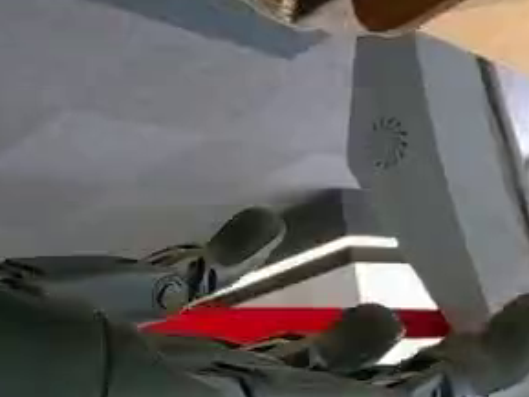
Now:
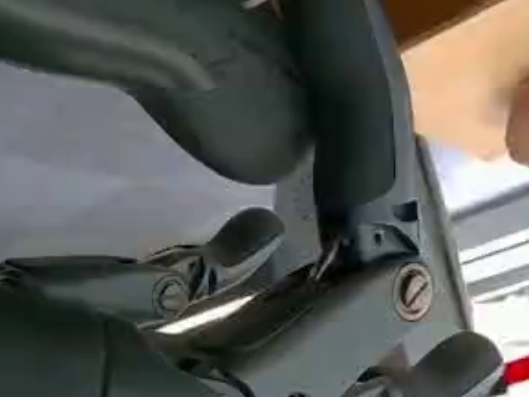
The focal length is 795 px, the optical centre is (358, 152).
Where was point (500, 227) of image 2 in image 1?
out of view
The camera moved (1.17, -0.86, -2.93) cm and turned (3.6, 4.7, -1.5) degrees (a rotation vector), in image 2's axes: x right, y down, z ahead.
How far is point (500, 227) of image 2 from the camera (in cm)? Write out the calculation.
Match in image 1: out of view, so can't triangulate
Estimated depth ≈ 356.8 cm
